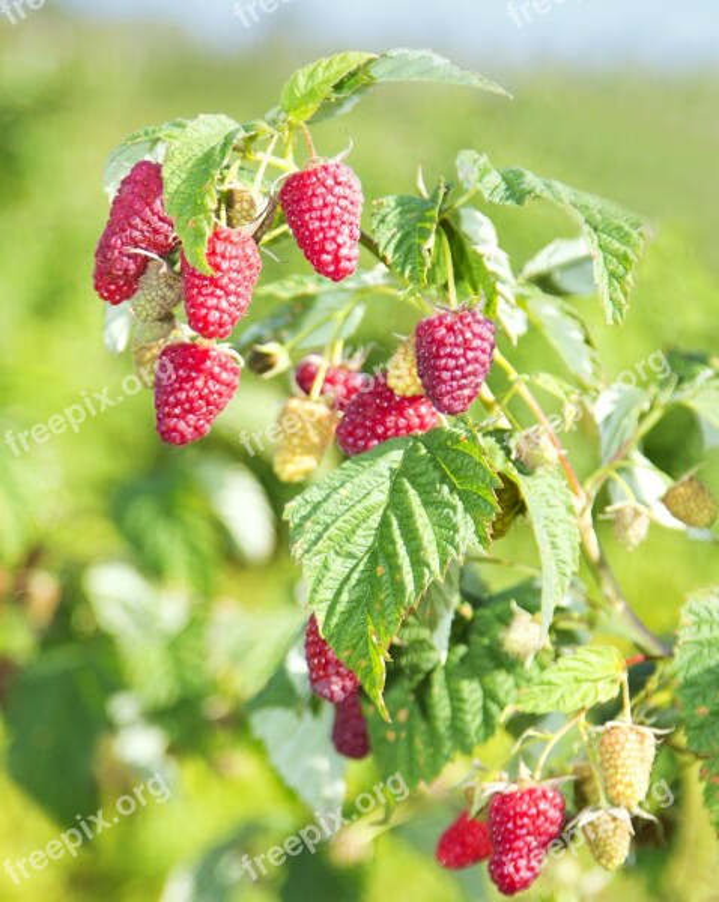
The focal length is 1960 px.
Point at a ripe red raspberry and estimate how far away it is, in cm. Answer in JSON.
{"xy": [133, 233], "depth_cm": 38.7}
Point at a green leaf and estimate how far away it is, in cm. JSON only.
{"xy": [388, 537], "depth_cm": 39.0}
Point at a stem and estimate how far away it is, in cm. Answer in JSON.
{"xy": [585, 525], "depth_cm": 42.7}
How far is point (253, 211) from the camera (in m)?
0.389
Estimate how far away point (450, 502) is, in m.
0.385
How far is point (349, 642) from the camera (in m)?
0.384
